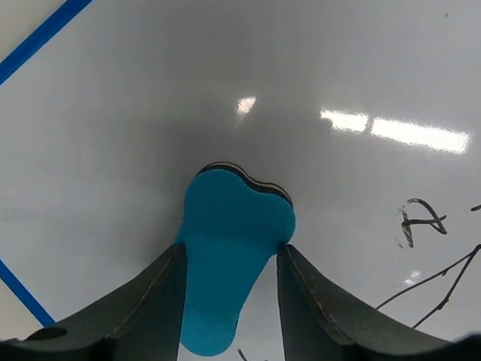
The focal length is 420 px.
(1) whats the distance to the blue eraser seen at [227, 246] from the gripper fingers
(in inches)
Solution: 0.3 inches
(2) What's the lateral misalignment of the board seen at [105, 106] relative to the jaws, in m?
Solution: 0.048 meters to the left
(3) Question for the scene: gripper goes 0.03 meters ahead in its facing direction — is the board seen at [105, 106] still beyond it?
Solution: Yes
